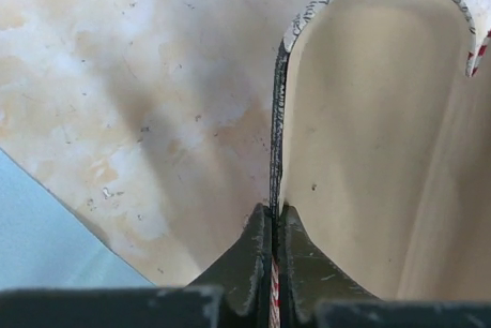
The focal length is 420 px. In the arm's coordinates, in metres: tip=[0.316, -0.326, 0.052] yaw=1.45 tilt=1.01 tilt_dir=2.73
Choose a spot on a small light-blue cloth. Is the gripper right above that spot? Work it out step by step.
Small light-blue cloth: pixel (2, 233)
Spot straight below the gripper: (242, 213)
Gap right in the picture ≈ -0.090 m
Gap up in the picture ≈ -0.006 m
Picture right, in the arm's axes = (cos(yaw), sin(yaw)) = (cos(1.45), sin(1.45)) = (0.121, 0.993)
Picture up, in the arm's axes = (-sin(yaw), cos(yaw)) = (-0.993, 0.121)
Move = gap right × picture right + gap up × picture up = -0.090 × (0.121, 0.993) + (-0.006) × (-0.993, 0.121) = (-0.005, -0.090) m
Goal = tip + move = (0.316, -0.326) + (-0.005, -0.090) = (0.311, -0.416) m
Distance to move = √((-0.005)² + (-0.090)²) = 0.090 m
Lined up (within 0.02 m)? 0.090 ≥ 0.02, so no
